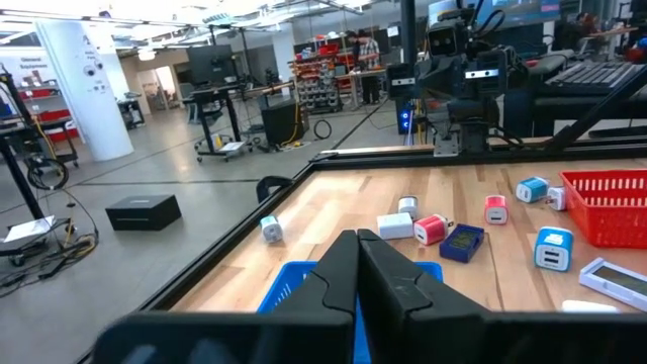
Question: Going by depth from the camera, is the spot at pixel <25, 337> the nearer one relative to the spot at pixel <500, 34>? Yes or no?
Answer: no

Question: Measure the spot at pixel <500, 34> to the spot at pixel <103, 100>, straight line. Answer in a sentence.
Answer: A string stretched from the spot at pixel <500, 34> to the spot at pixel <103, 100> would measure 5.05 meters.

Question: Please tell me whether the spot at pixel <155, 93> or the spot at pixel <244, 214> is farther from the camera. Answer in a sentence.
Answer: Between the spot at pixel <155, 93> and the spot at pixel <244, 214>, the object deeper in the scene is the spot at pixel <155, 93>.

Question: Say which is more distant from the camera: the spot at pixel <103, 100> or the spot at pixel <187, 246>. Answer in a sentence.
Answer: Of the two, the spot at pixel <103, 100> and the spot at pixel <187, 246>, the farther is the spot at pixel <103, 100>.

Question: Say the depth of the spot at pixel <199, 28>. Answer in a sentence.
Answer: The spot at pixel <199, 28> lies at roughly 4.85 meters from the camera.

